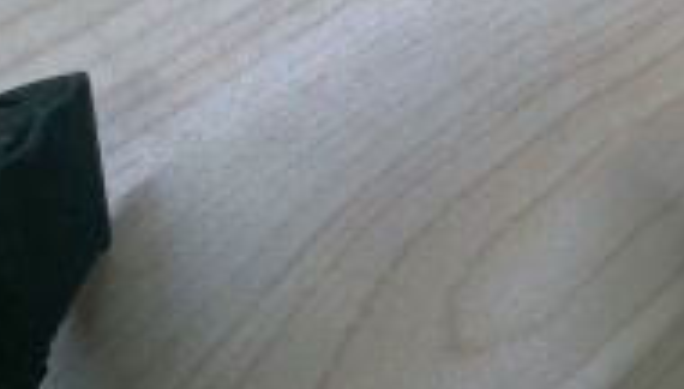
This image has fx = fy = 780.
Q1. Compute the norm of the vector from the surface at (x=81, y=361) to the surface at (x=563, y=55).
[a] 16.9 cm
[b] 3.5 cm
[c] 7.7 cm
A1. c

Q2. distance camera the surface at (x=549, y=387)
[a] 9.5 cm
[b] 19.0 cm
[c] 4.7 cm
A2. a

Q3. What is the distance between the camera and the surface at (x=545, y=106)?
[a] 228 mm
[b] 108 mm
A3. b

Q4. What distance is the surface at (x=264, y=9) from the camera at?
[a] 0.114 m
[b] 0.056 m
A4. a

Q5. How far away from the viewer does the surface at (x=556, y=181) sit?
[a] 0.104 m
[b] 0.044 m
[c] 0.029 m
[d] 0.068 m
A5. a

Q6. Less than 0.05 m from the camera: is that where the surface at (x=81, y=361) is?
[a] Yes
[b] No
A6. b

